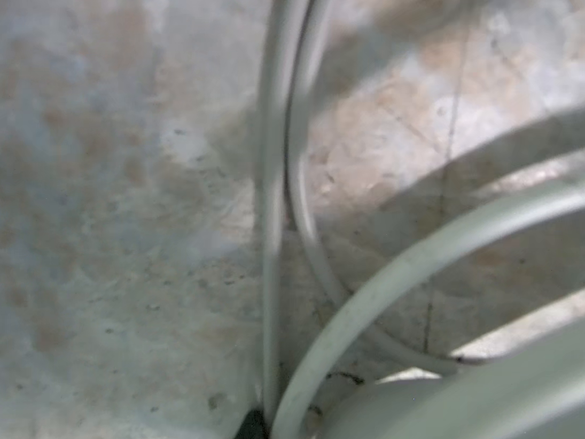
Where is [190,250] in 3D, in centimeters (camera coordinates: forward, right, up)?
(7.5, -2.1, -0.6)

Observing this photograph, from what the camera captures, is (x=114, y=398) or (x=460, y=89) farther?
(x=114, y=398)

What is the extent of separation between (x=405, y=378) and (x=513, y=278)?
35 millimetres

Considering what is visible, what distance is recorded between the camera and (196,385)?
0.293 feet

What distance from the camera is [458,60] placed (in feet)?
0.20

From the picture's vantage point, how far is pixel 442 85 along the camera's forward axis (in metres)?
0.06

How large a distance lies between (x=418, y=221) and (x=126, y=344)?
0.07m

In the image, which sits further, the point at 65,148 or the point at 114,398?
the point at 114,398

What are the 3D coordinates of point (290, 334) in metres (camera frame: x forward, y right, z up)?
(0.084, 0.000, -0.025)

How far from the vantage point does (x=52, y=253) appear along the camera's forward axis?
0.07 m

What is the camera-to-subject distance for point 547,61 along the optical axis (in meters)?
0.06

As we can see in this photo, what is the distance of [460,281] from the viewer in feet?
0.26

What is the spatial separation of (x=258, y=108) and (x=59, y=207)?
4.3 centimetres

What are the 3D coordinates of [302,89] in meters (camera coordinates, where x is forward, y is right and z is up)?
(0.063, 0.002, 0.021)

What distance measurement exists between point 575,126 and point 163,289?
8.7 cm

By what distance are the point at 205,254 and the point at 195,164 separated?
0.02m

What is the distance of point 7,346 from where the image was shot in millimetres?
83

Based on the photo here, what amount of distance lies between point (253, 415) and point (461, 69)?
82 millimetres

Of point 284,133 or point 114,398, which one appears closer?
point 284,133

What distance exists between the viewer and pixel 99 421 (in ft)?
0.30

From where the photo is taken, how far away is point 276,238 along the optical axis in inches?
2.92
